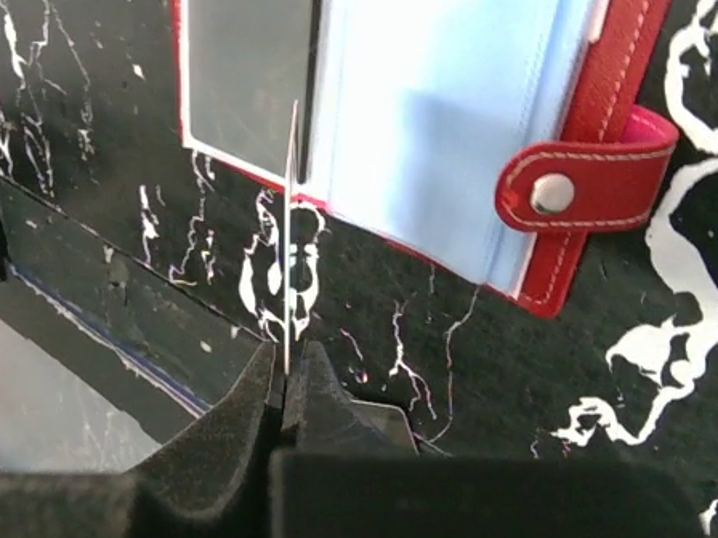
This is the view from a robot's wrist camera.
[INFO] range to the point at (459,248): 200 mm
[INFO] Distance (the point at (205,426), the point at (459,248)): 120 mm
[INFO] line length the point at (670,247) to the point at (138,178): 221 mm
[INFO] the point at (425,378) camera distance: 244 mm
